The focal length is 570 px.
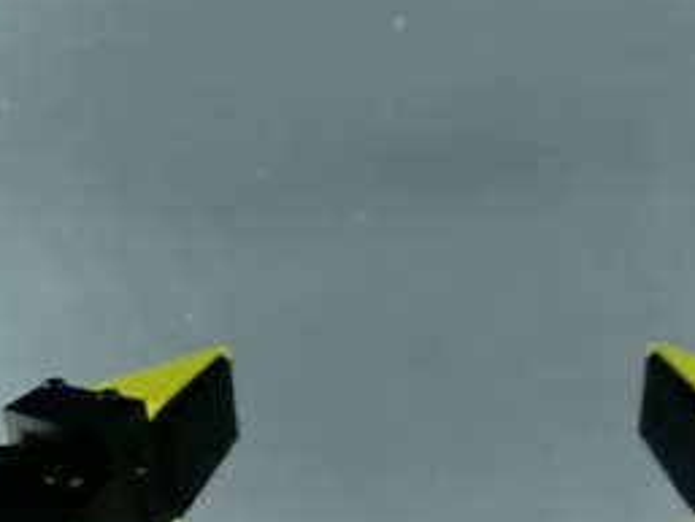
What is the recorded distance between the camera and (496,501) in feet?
1.193

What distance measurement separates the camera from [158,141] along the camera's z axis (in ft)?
1.132

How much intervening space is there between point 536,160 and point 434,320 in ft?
0.368

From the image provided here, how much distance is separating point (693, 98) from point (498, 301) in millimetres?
172

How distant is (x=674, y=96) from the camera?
291 millimetres

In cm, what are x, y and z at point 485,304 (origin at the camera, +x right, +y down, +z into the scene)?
(8.1, 2.7, 33.5)

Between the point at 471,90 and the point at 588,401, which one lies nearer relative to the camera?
the point at 471,90

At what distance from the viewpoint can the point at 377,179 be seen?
12.94 inches

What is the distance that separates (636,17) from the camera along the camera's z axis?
0.285 meters

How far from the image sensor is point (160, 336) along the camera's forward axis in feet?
1.224

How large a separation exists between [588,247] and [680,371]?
24.4cm

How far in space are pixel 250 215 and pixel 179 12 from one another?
134 mm

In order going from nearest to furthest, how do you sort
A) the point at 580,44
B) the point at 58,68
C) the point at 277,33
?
the point at 580,44, the point at 277,33, the point at 58,68

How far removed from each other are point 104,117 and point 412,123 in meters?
0.202

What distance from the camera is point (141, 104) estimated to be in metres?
0.342

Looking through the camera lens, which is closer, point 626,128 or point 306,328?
point 626,128

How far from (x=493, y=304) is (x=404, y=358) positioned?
0.064 metres

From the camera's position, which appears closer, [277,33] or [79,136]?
[277,33]

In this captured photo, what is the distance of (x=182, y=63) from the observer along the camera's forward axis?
33.2 cm

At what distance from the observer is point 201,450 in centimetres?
11.0

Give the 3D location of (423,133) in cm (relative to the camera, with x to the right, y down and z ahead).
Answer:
(4.3, -7.2, 31.9)

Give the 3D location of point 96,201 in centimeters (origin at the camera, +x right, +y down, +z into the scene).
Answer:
(-17.0, -3.3, 36.1)

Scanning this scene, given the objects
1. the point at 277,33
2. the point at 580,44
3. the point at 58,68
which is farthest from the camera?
the point at 58,68
